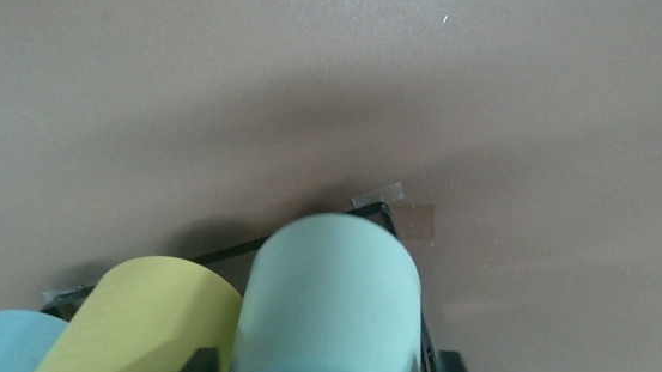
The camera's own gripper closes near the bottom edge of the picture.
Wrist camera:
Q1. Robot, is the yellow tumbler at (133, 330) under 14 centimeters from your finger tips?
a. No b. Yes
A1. b.

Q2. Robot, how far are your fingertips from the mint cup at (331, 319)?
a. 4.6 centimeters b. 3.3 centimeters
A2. b.

